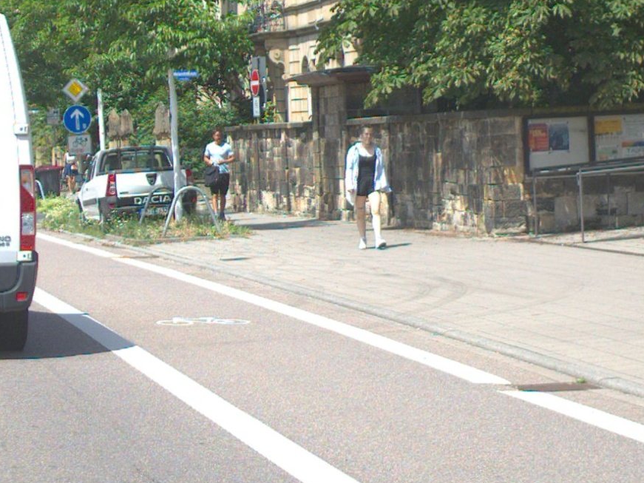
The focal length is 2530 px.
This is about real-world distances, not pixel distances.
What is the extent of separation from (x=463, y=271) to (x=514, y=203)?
9103mm

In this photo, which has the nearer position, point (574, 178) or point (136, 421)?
point (136, 421)

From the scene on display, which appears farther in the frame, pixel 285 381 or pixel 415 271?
pixel 415 271

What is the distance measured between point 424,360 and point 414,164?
23.3m

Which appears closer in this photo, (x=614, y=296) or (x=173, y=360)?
(x=173, y=360)

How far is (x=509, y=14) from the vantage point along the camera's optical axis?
33529mm

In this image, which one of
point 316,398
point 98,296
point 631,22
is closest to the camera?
point 316,398

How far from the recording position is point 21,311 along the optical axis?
1839 cm

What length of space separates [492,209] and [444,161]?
9.16ft

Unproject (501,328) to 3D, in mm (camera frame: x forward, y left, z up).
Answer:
(19537, -1378, -657)

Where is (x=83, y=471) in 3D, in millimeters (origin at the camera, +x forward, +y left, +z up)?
(11776, 1110, -1063)

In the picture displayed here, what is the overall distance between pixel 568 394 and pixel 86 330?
5.72 meters

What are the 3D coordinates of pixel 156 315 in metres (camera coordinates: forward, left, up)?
(21.27, 1.39, -0.61)

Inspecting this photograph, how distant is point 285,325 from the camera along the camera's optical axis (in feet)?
66.3

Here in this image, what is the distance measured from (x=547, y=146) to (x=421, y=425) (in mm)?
21244

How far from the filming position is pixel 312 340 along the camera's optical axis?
18.8 meters

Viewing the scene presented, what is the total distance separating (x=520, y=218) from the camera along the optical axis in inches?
1353

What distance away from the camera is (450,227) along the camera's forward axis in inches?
1379

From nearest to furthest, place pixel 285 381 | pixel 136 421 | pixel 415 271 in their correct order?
pixel 136 421
pixel 285 381
pixel 415 271

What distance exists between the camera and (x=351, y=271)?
27.0m

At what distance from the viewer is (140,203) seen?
1694 inches

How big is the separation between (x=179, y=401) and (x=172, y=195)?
1170 inches

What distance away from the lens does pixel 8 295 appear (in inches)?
687
